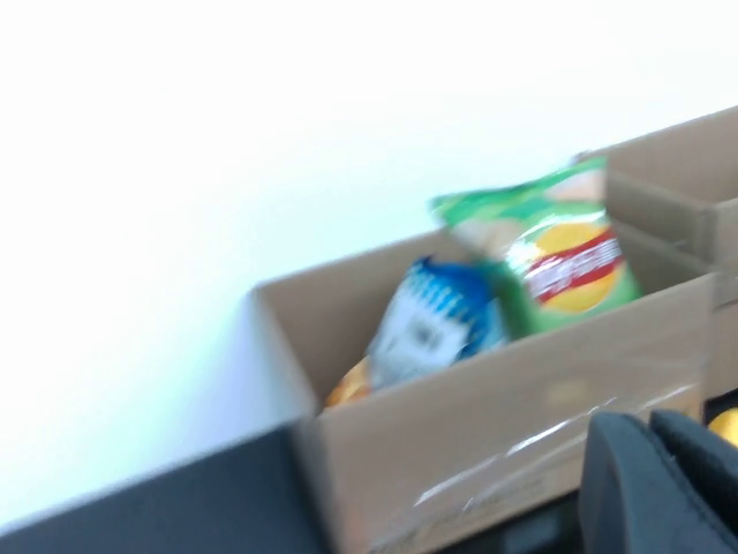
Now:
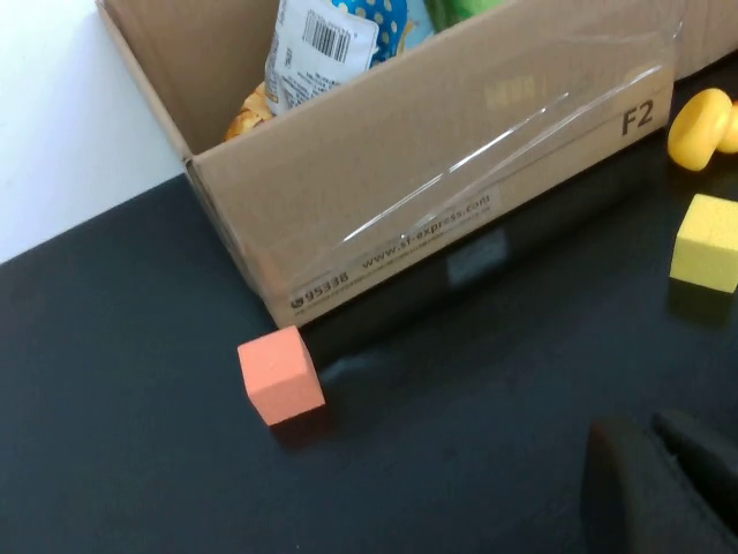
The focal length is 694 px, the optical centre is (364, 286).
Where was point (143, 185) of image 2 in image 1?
[239, 430]
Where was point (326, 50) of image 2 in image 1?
[423, 342]
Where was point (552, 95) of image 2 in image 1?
[601, 398]
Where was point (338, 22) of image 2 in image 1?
[436, 323]
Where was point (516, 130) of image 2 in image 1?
[569, 424]
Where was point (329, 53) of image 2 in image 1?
[425, 345]
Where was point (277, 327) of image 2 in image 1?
out of view
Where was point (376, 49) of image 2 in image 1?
[464, 345]
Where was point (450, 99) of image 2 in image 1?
[518, 393]
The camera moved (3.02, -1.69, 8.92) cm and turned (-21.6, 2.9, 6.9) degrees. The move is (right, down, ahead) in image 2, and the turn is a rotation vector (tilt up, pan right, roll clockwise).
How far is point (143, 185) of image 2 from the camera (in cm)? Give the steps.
Match in image 1: (239, 430)
Lens distortion: small
Corrected for the turn = (239, 430) rotated by (21.6, -2.9, -6.9) degrees = (206, 182)
Parallax in x = 206 - 143 = 63 px
Pixels from centre = 206 - 364 = -158 px
Depth = (focal length × move right - pixels from centre × move ahead) / parallax = (694 × 3.02 - (-158) × 8.92) / 63 = (2095.88 - (-1409.36)) / 63 = 3505.24 / 63 = 55.6 cm
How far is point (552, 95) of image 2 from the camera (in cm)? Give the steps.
Match in image 1: (601, 398)
Lens distortion: small
Corrected for the turn = (601, 398) rotated by (21.6, -2.9, -6.9) degrees = (562, 106)
Parallax in y = 106 - 95 = 11 px
Pixels from centre = 106 - 286 = -180 px
Depth = (focal length × move down - pixels from centre × move ahead) / parallax = (694 × (-1.69) - (-180) × 8.92) / 11 = (-1172.86 - (-1605.6)) / 11 = 432.74 / 11 = 39.3 cm
